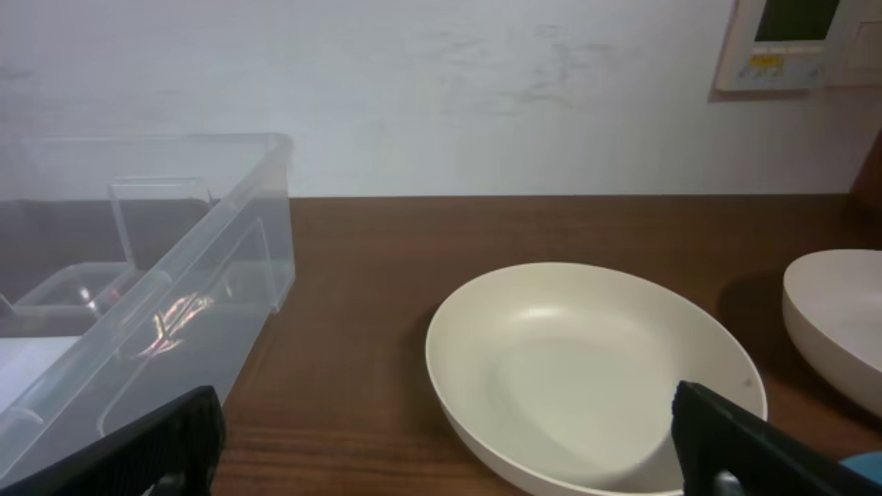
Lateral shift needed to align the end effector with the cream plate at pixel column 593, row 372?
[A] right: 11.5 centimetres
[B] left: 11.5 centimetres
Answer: [A] right: 11.5 centimetres
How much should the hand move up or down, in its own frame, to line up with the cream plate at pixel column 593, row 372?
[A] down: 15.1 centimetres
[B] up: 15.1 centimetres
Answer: [A] down: 15.1 centimetres
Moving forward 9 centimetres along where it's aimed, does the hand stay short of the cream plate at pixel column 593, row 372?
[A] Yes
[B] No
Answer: [A] Yes
